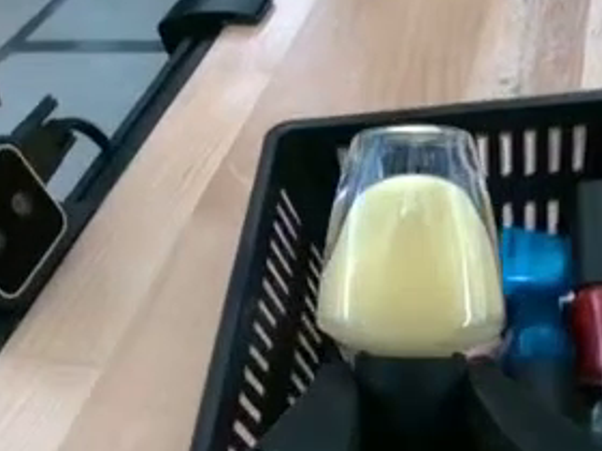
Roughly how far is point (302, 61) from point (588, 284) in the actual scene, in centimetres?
roughly 20.8 centimetres
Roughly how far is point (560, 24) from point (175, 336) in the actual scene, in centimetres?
roughly 22.3 centimetres
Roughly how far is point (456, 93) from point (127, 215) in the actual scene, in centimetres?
roughly 14.7 centimetres
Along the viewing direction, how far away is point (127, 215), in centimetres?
roughly 28.6 centimetres
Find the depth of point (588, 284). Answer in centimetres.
roughly 17.3 centimetres
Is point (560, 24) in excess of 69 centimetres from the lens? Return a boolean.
false
